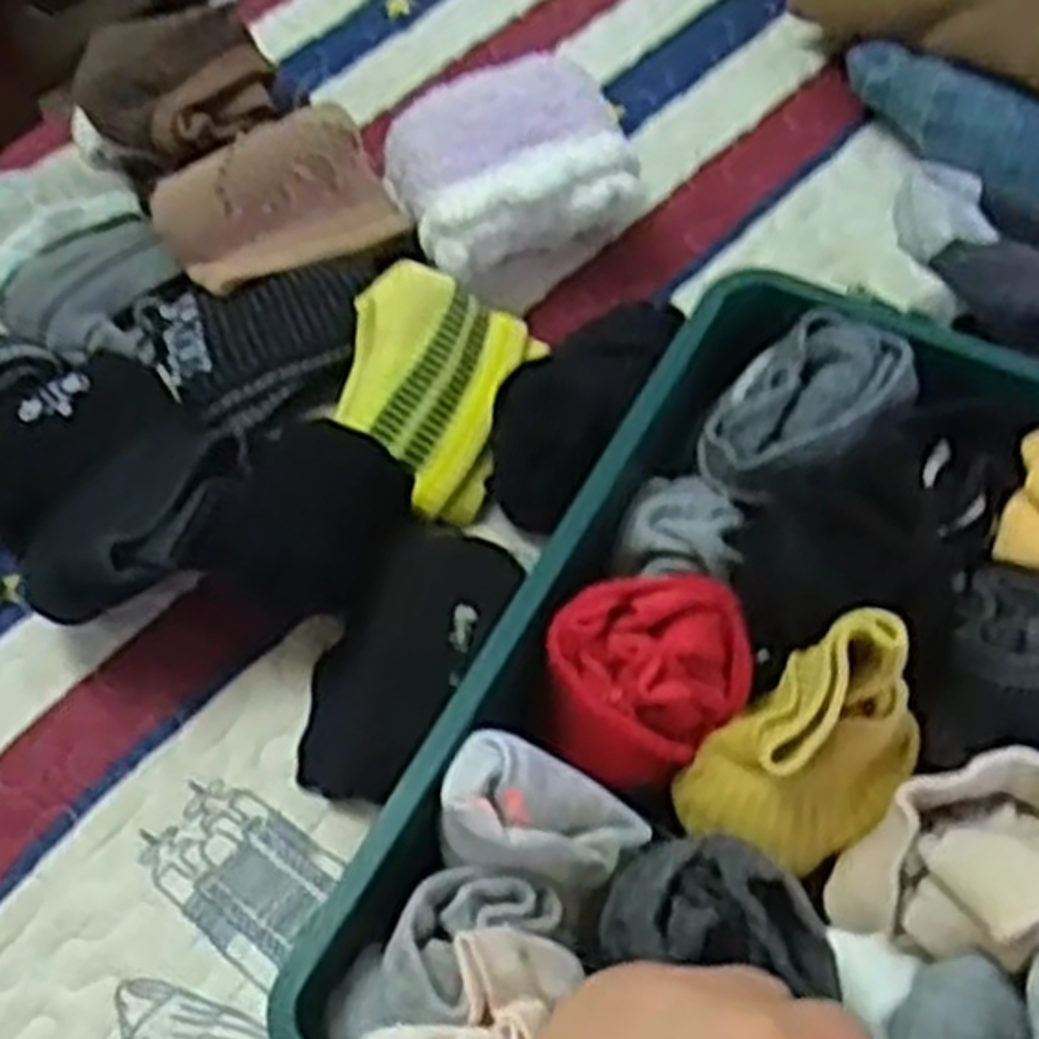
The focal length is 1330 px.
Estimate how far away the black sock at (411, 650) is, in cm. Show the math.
Edge pixels: (472, 535), (312, 792)
Physical size ≈ 10.3 cm
Size in pixels = √((472 − 312)² + (792 − 535)²) = 303 px
Depth = focal length × physical size ÷ size in pixels = 1330 × 10.3 ÷ 303 = 45.2 cm
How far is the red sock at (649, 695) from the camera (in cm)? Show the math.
Edge pixels: (646, 576), (646, 788)
Physical size ≈ 6.4 cm
Size in pixels = 788 − 576 = 212 px
Depth = focal length × physical size ÷ size in pixels = 1330 × 6.4 ÷ 212 = 40.2 cm
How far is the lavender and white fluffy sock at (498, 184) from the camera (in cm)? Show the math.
Edge pixels: (420, 247), (603, 94)
Physical size ≈ 10.1 cm
Size in pixels = √((603 − 420)² + (247 − 94)²) = 239 px
Depth = focal length × physical size ÷ size in pixels = 1330 × 10.1 ÷ 239 = 56.2 cm
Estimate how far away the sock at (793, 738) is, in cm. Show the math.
Edge pixels: (691, 834), (903, 621)
Physical size ≈ 8.4 cm
Size in pixels = √((903 − 691)² + (834 − 621)²) = 301 px
Depth = focal length × physical size ÷ size in pixels = 1330 × 8.4 ÷ 301 = 37.1 cm
